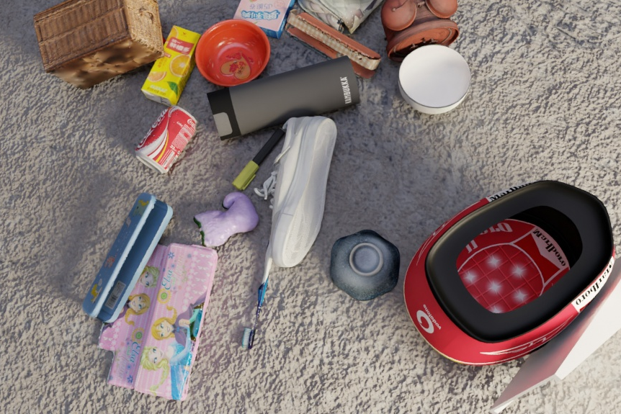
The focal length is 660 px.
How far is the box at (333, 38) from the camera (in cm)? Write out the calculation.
Edge pixels: (287, 18), (376, 68)
Actual size across the view ≈ 17.7 cm
Apparent size = √((376 - 287)² + (68 - 18)²) = 102 px
Depth = focal length × actual size / apparent size = 660 × 17.7 / 102 = 114.5 cm
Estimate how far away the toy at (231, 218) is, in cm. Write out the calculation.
Edge pixels: (200, 231), (253, 205)
Actual size across the view ≈ 9.5 cm
Apparent size = √((253 - 200)² + (231 - 205)²) = 59 px
Depth = focal length × actual size / apparent size = 660 × 9.5 / 59 = 106.3 cm
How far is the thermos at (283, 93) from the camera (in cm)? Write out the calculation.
Edge pixels: (213, 117), (357, 78)
Actual size across the view ≈ 24.5 cm
Apparent size = √((357 - 213)² + (117 - 78)²) = 149 px
Depth = focal length × actual size / apparent size = 660 × 24.5 / 149 = 108.5 cm
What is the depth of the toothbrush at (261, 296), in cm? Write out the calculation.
Edge pixels: (271, 246), (244, 349)
Actual size across the view ≈ 16.5 cm
Apparent size = √((271 - 244)² + (349 - 246)²) = 106 px
Depth = focal length × actual size / apparent size = 660 × 16.5 / 106 = 102.7 cm
